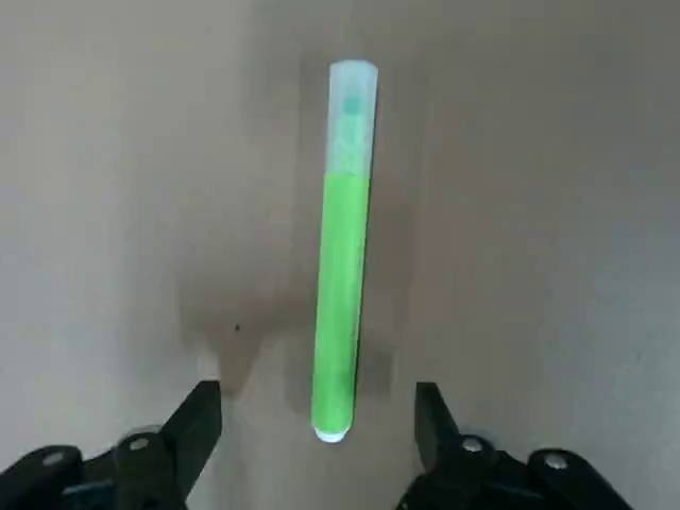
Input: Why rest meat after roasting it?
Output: To keep it juicy
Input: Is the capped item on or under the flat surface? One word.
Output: On
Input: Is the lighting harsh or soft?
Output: Soft and fairly dim
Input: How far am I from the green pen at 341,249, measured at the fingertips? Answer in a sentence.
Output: The green pen at 341,249 is 56 millimetres away.
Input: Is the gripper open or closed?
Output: The gripper is open.
